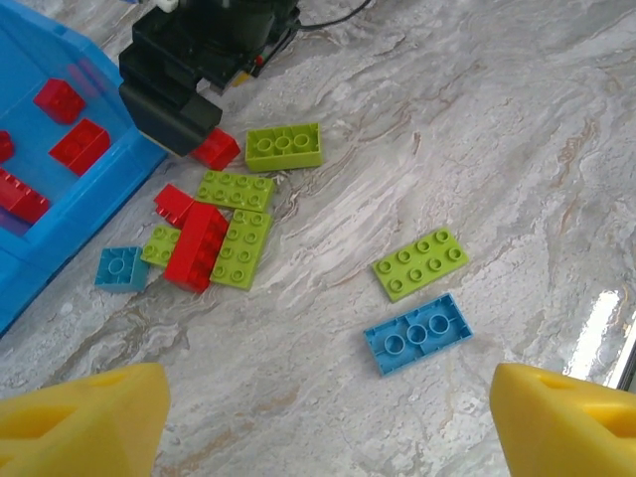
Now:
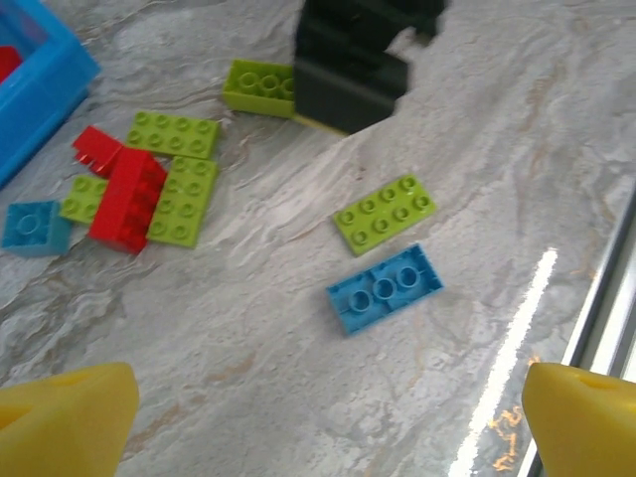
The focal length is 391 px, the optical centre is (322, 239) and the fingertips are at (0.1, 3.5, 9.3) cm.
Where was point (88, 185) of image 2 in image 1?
[165, 234]
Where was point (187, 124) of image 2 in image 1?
[247, 182]
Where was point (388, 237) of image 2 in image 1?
[422, 285]
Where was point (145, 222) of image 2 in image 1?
[209, 266]
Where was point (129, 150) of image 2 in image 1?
[199, 204]
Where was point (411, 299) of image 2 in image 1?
[443, 345]
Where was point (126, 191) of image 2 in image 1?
[195, 240]
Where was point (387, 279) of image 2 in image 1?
[420, 325]
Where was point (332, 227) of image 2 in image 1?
[371, 274]
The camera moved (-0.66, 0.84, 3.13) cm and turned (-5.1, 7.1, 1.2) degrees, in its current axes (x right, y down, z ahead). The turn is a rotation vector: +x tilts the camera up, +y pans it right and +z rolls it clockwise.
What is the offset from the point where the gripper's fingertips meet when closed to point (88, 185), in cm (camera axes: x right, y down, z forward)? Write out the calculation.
Same point in image 1: (165, 234)
Lens distortion: small
Corrected for the turn = (165, 234) rotated by (5.1, -7.1, -1.2) degrees = (104, 202)
Disparity in y = 202 - 185 = 17 px
Pixels from centre = 202 - 239 = -37 px
Depth = (focal length · move down - pixels from centre · move ahead) / disparity = (391 · 0.84 - (-37) · 3.13) / 17 = (328.44 - (-115.81)) / 17 = 444.25 / 17 = 26.1 cm
Right of the camera ≈ -15.8 cm
Down from the camera ≈ -3.6 cm
Offset = (right, down, depth) - fingertips = (-15.8, -3.6, 26.1) - (0.1, 3.5, 9.3) = (-15.9, -7.1, 16.8) cm
Between the fingers? no
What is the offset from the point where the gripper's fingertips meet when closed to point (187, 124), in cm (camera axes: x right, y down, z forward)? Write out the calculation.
Same point in image 1: (247, 182)
Lens distortion: small
Corrected for the turn = (247, 182) rotated by (5.1, -7.1, -1.2) degrees = (192, 146)
Disparity in y = 146 - 124 = 22 px
Pixels from centre = 146 - 239 = -93 px
Depth = (focal length · move down - pixels from centre · move ahead) / disparity = (391 · 0.84 - (-93) · 3.13) / 22 = (328.44 - (-291.09)) / 22 = 619.53 / 22 = 28.2 cm
Right of the camera = (x - centre x) · depth / focal length = (187 - 322) · 28.2 / 391 = -9.7 cm
Down from the camera = (y - centre y) · depth / focal length = (124 - 239) · 28.2 / 391 = -8.3 cm
Offset = (right, down, depth) - fingertips = (-9.7, -8.3, 28.2) - (0.1, 3.5, 9.3) = (-9.8, -11.8, 18.9) cm
Between the fingers? no
